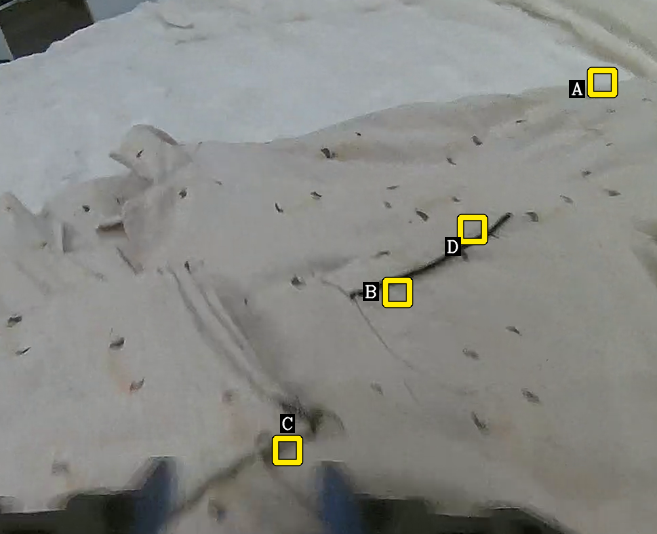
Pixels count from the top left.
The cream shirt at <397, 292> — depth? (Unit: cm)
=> approximately 23.1 cm
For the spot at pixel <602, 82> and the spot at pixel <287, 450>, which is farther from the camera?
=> the spot at pixel <602, 82>
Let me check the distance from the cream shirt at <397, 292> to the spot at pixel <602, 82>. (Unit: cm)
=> approximately 38.1 cm
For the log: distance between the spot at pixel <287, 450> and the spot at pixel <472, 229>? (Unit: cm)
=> approximately 15.1 cm
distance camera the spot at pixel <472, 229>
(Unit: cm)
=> approximately 25.8 cm
